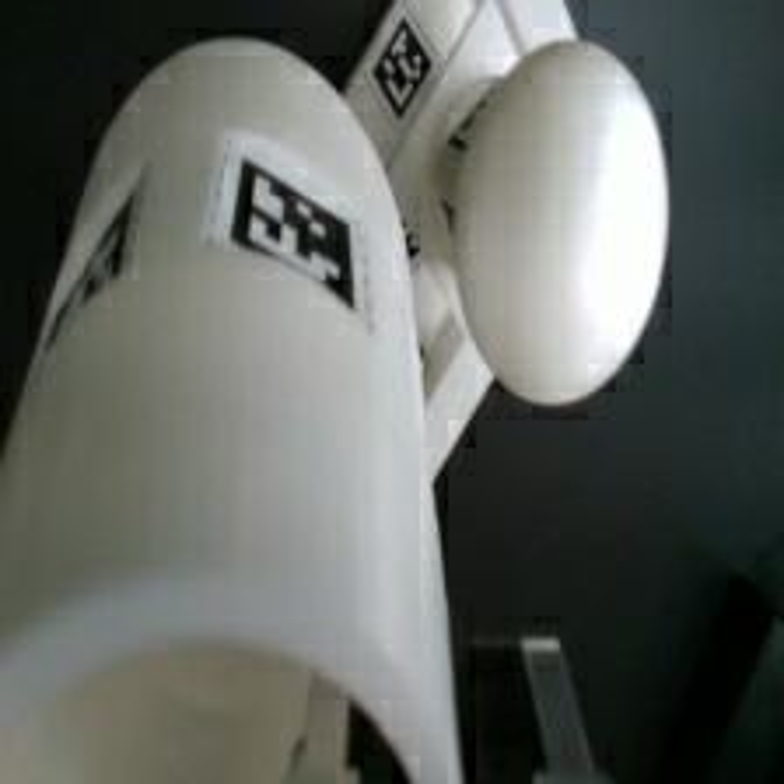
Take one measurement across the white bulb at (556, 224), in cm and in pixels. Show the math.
True size ≈ 5.4 cm
Edges: (460, 224), (666, 224)
Apparent size = 666 - 460 = 206 px
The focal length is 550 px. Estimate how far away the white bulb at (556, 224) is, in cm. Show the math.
Distance from the camera = focal length * true size / apparent size = 550 * 5.4 / 206 = 14.4 cm
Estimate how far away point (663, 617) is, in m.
0.382
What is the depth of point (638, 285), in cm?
14.6
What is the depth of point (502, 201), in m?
0.148
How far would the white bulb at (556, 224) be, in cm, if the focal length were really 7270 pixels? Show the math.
Distance from the camera = focal length * true size / apparent size = 7270 * 5.4 / 206 = 190.6 cm
